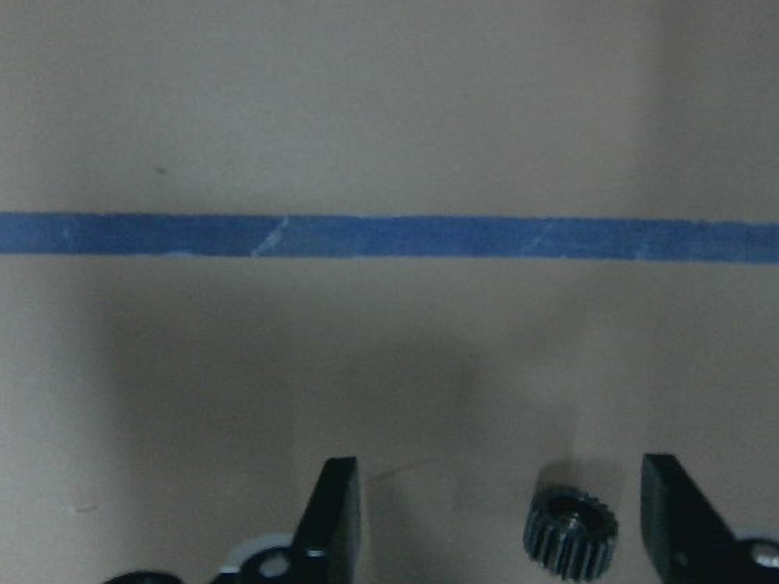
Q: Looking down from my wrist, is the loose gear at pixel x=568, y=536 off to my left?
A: no
